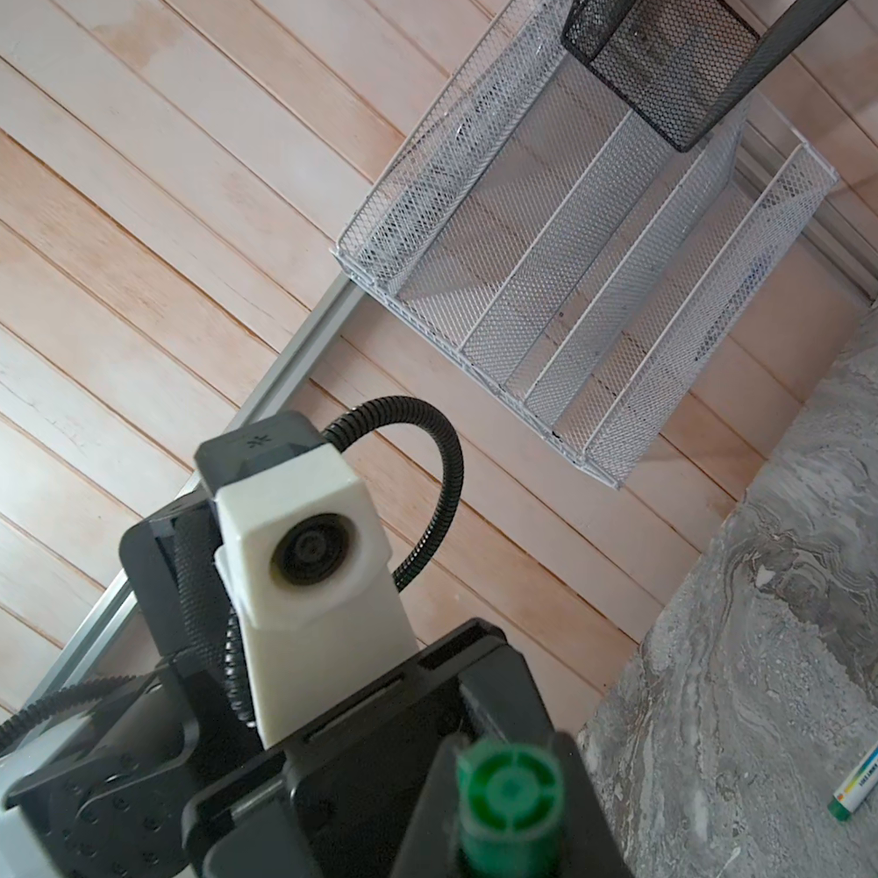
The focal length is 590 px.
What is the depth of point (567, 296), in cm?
56.6
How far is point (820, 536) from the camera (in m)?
0.47
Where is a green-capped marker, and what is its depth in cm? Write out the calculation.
Location: (510, 782)
Edge pixels: (461, 853), (558, 853)
Size in the image = 558 - 461 = 97 px
True size ≈ 1.0 cm
Depth = focal length * true size / size in the image = 590 * 1.0 / 97 = 6.1 cm
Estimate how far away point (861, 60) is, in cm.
49.6
